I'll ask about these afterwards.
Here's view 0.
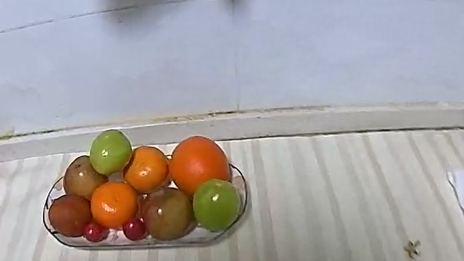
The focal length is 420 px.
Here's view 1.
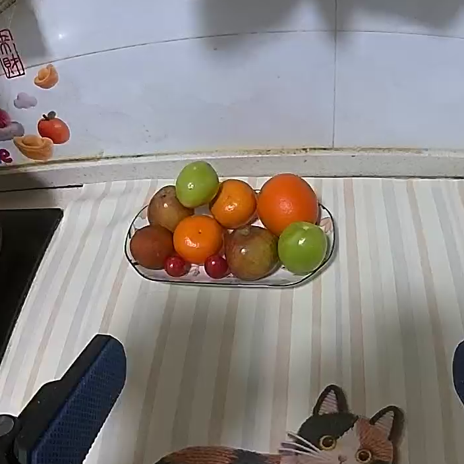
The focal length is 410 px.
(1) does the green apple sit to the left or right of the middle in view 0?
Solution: left
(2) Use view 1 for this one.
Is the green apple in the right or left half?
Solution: right
